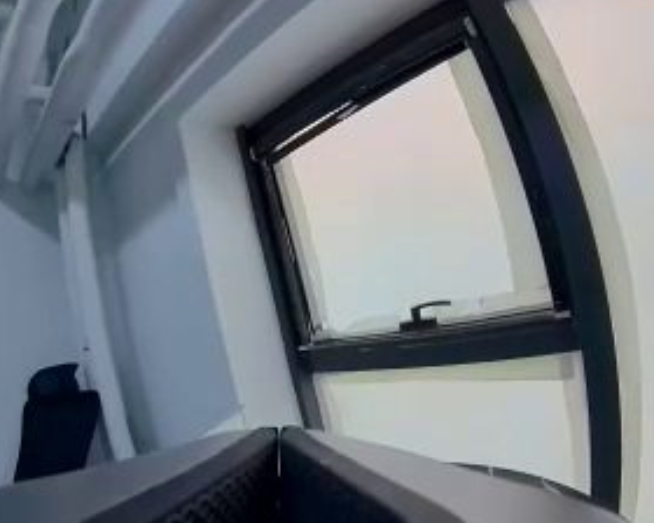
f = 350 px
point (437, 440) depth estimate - 1.022 m
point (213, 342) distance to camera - 1.060 m
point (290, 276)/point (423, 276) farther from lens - Point (290, 276)
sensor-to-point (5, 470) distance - 1.083 m
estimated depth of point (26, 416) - 1.215 m
